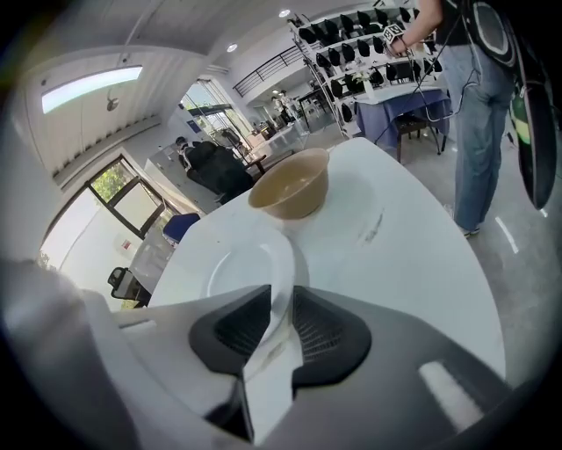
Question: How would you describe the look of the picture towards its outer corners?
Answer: Dark and heavily distorted

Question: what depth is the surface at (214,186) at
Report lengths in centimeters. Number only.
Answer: 122.9

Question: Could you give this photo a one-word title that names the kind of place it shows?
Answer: Workshop

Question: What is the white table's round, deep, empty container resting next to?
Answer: It is resting on the table next to a white plate.

